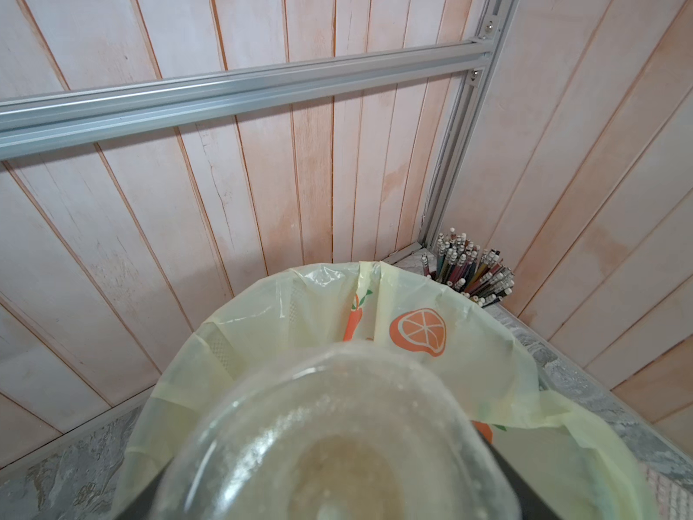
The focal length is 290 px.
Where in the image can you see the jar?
(337,428)

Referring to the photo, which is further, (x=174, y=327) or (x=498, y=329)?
(x=174, y=327)

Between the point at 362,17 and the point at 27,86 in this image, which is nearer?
the point at 27,86

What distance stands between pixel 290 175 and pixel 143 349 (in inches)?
12.85

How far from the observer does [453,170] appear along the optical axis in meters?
0.613

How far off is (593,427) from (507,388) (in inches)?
1.87

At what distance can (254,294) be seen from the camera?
22.6cm

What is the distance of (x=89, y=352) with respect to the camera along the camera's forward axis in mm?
375

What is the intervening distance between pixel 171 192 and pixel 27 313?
19.5 centimetres

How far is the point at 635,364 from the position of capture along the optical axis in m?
0.499

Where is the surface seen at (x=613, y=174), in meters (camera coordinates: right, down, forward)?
(0.393, -0.117, 0.440)

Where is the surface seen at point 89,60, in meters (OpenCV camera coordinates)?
(-0.217, -0.158, 0.244)

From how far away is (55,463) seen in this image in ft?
1.222

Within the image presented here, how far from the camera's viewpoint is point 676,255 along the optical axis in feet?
1.369

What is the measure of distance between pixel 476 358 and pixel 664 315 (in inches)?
17.20

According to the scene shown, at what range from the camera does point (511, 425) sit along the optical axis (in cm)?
19.9

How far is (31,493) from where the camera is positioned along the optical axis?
0.349 metres

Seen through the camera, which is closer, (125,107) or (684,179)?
(125,107)
